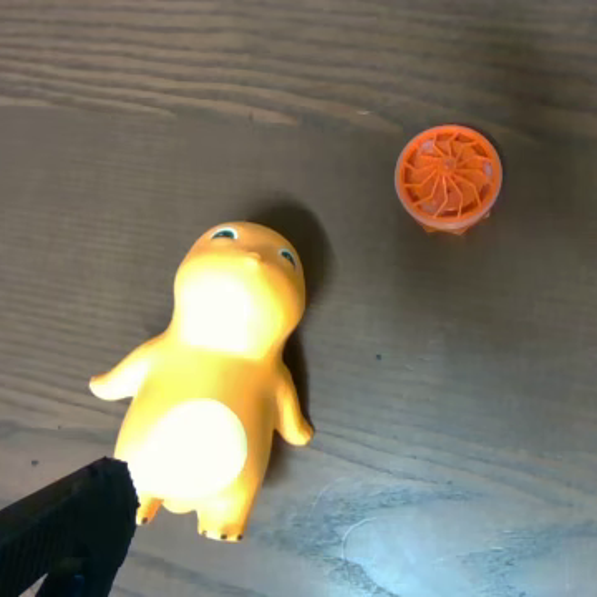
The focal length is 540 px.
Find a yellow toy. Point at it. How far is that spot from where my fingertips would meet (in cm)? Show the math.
Where the fingertips would meet: pixel (375, 490), depth ≈ 9.5 cm
Yellow toy: pixel (204, 375), depth ≈ 22.9 cm
Forward = object depth − fingertip depth = 22.9 − 9.5 = 13.4 cm
Right of the fingertips ≈ -7.4 cm
Down from the fingertips ≈ -0.1 cm
Total distance = √(forward² + right² + down²) = √(13.4² + (-7.4)² + (-0.1)²) = 15.3 cm
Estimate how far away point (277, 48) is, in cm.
30.9
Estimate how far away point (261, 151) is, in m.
0.302
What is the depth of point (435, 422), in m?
0.269
